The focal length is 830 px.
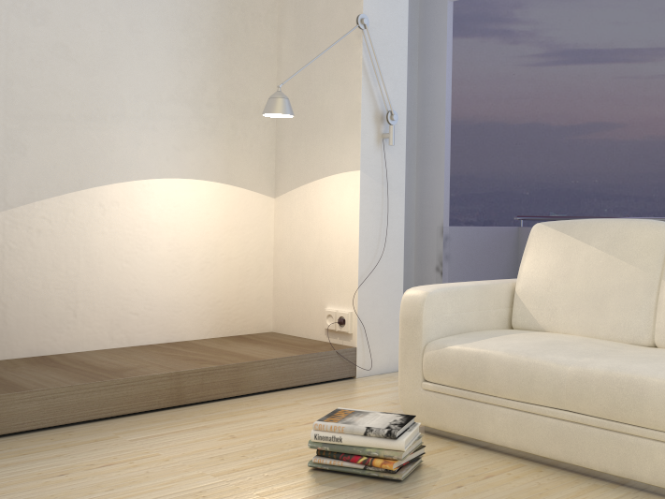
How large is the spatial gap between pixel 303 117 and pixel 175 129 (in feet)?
2.39

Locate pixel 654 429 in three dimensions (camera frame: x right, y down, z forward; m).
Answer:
(0.99, 0.55, 2.58)

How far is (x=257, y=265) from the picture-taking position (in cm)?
478

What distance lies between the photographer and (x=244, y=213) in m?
4.70

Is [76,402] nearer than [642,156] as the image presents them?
Yes

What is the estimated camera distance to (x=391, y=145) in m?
4.40

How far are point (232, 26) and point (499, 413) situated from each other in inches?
106

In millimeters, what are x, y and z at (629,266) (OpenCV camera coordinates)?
(1174, 66, 3272)

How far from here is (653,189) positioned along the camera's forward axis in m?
10.2

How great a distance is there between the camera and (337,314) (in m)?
4.42

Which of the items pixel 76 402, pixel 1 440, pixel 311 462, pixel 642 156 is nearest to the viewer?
pixel 311 462

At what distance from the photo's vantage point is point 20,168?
3.82 meters

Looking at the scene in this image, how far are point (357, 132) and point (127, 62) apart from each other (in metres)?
1.23

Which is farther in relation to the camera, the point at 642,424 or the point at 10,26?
the point at 10,26

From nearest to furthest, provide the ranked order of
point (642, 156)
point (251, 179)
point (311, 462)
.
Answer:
point (311, 462) → point (251, 179) → point (642, 156)

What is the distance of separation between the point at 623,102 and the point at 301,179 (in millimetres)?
6893

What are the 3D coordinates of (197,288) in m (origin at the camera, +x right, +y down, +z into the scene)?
(-0.73, 0.21, 4.51)

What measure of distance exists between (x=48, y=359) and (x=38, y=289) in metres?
0.33

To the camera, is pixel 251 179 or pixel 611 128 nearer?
pixel 251 179

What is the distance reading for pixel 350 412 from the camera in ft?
9.63

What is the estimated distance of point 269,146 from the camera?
4804 millimetres

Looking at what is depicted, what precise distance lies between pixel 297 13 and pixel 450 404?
8.29ft

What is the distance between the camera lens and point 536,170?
1041cm
